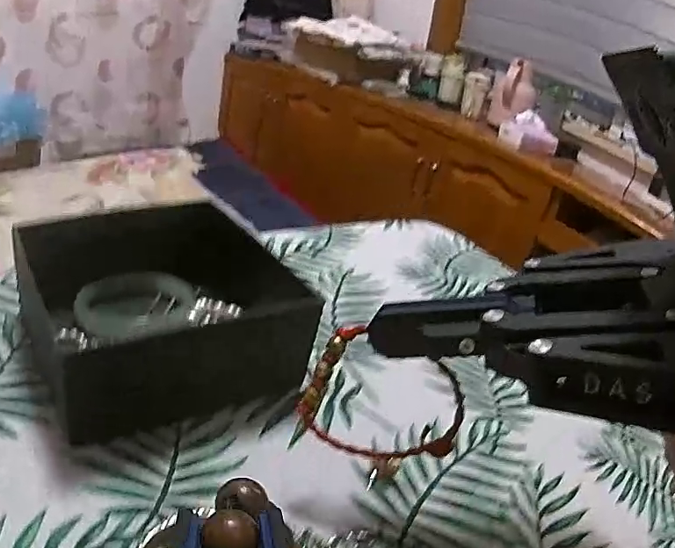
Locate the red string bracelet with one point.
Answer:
(373,409)

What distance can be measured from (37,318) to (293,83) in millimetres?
1890

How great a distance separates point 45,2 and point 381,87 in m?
1.252

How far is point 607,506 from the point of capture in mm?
266

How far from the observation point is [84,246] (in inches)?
11.75

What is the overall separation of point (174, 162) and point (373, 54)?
776mm

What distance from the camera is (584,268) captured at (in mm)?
206

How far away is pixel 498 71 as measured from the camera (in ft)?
6.095

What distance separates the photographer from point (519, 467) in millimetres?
275

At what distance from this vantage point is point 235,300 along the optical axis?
0.331 metres

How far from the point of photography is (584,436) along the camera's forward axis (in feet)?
1.038

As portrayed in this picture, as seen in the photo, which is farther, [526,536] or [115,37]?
[115,37]

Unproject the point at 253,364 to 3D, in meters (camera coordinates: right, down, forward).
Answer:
(-0.040, 0.043, 0.254)

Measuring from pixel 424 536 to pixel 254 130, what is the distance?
6.950 feet

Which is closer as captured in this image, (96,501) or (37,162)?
(96,501)

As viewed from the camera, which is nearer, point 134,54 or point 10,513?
point 10,513

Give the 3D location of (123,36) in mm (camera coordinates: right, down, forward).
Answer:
(-771, -977, 1872)

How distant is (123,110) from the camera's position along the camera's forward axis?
2.002 metres
